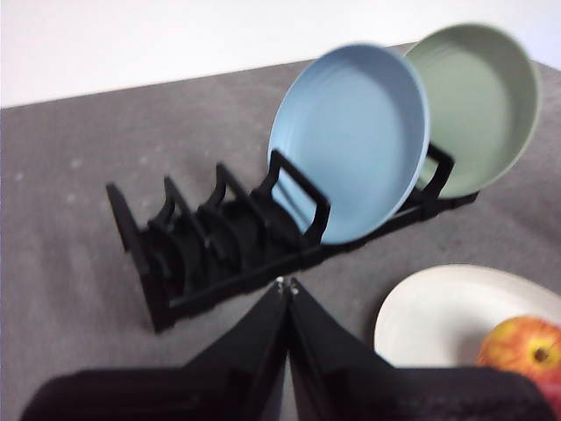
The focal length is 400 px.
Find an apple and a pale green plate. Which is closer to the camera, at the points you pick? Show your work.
Apple: at (522, 346), depth: about 27.5 cm
Pale green plate: at (478, 74), depth: about 45.6 cm
Depths: 27.5 < 45.6
Answer: apple
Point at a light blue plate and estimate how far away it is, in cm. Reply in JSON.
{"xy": [351, 123], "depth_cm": 41.6}
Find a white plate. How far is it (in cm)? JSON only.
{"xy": [435, 317], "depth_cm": 35.6}
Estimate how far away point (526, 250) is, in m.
0.444
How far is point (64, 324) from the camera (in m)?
0.342
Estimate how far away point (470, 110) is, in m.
0.459
